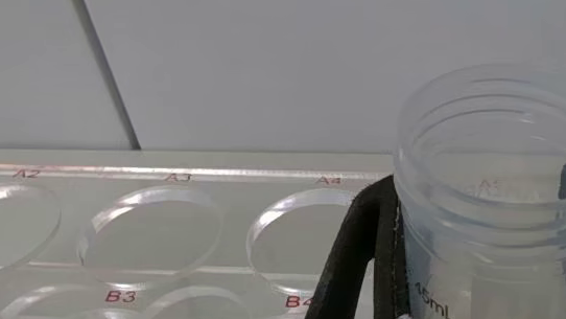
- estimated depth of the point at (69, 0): 26.6 centimeters
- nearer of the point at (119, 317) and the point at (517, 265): the point at (517, 265)
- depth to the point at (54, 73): 28.9 centimeters
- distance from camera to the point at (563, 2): 22.3 centimeters
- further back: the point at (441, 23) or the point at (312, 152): the point at (312, 152)
